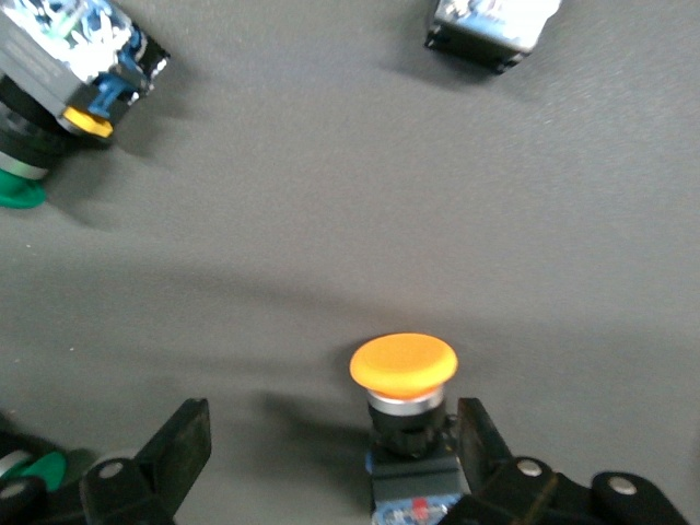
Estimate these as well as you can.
Q: Please identify which of the point at x=587, y=59 and the point at x=585, y=508 is nearest the camera.
A: That would be the point at x=585, y=508.
Q: If I drew a straight line from the point at x=176, y=244 to the point at x=587, y=59, how long would it be?
A: Around 17.4 centimetres.
Q: Range to the point at x=303, y=470?
A: Its depth is about 18.7 centimetres.
Q: distance camera the point at x=511, y=50
A: Approximately 13.5 centimetres.
Q: What depth does the camera see the point at x=51, y=54 at?
A: That's 13.0 centimetres.
Q: Roughly how far is the point at x=289, y=291 from the point at x=303, y=470 in the actual scene?
A: ~8.2 centimetres
Q: So how far is the point at x=51, y=54 from the point at x=585, y=508?
A: I get 19.3 centimetres.
